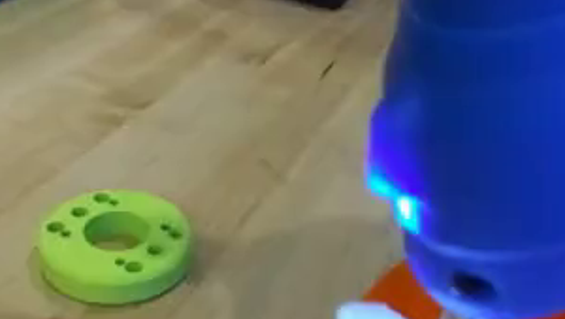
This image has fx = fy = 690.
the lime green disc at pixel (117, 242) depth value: 0.413 m.
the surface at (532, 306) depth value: 0.104 m.
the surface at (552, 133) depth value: 0.107 m.
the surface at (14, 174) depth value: 0.472 m.
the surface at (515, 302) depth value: 0.103 m.
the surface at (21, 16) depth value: 0.708 m.
